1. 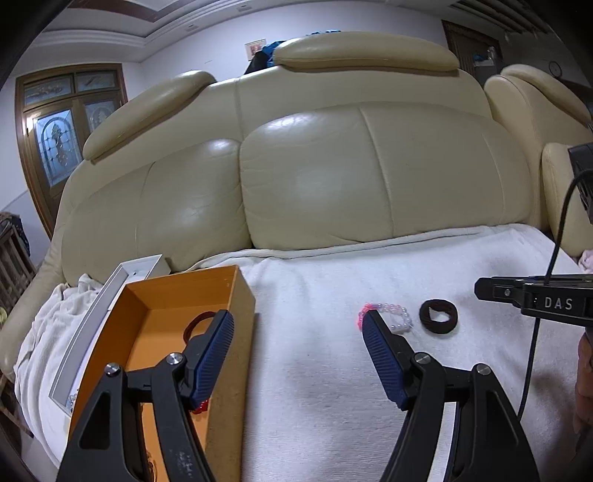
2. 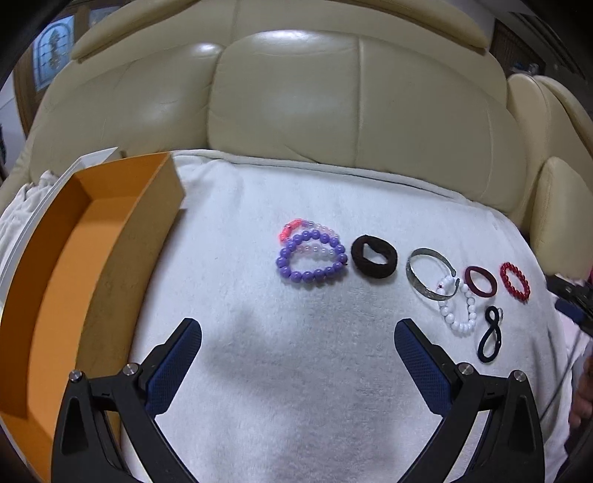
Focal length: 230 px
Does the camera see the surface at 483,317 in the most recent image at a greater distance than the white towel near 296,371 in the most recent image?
Yes.
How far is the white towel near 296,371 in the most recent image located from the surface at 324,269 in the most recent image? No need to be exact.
9 centimetres.
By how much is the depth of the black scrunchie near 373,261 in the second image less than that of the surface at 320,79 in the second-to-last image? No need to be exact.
21 centimetres.
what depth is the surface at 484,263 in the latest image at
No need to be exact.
22 centimetres.
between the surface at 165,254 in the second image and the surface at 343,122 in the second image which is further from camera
The surface at 343,122 in the second image.
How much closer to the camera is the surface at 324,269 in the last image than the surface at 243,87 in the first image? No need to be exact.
26 centimetres.
